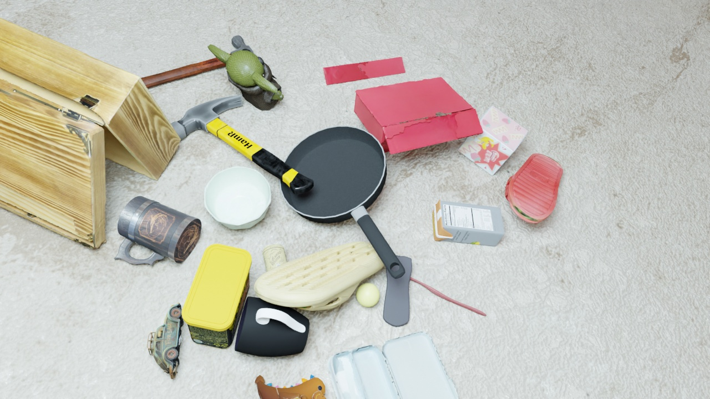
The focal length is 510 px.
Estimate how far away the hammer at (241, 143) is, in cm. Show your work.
Edge pixels: (172, 122), (311, 188)
True size parallel to the image plane ≈ 29.4 cm
Size in pixels = √((311 - 172)² + (188 - 122)²) = 154 px
Depth = focal length · true size / size in pixels = 510 · 29.4 / 154 = 97.4 cm
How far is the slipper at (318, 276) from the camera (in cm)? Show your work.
Edge pixels: (258, 296), (382, 263)
True size parallel to the image plane ≈ 21.0 cm
Size in pixels = √((382 - 258)² + (296 - 263)²) = 128 px
Depth = focal length · true size / size in pixels = 510 · 21.0 / 128 = 83.7 cm
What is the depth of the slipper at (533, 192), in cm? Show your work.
Edge pixels: (560, 164), (514, 212)
True size parallel to the image plane ≈ 13.6 cm
Size in pixels = √((560 - 514)² + (212 - 164)²) = 66 px
Depth = focal length · true size / size in pixels = 510 · 13.6 / 66 = 105.1 cm
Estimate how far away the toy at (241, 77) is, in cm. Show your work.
Edge pixels: (211, 44), (267, 110)
True size parallel to the image plane ≈ 17.7 cm
Size in pixels = √((267 - 211)² + (110 - 44)²) = 87 px
Depth = focal length · true size / size in pixels = 510 · 17.7 / 87 = 103.8 cm
